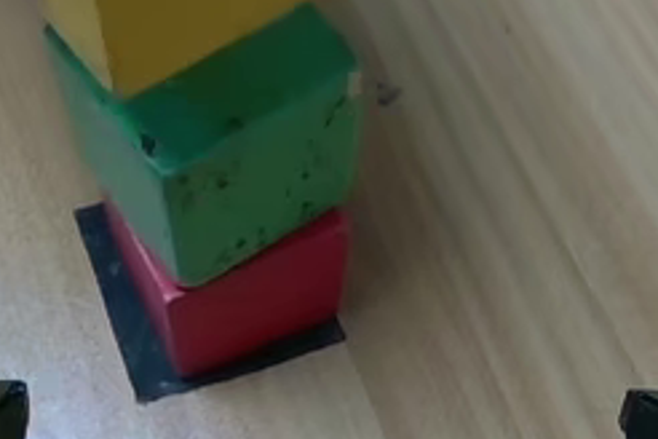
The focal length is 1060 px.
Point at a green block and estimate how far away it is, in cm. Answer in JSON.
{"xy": [231, 156], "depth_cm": 17.2}
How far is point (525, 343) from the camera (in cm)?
23.9
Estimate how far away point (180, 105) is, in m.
0.171
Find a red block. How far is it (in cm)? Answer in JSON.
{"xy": [284, 290], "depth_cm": 22.0}
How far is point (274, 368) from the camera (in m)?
0.239
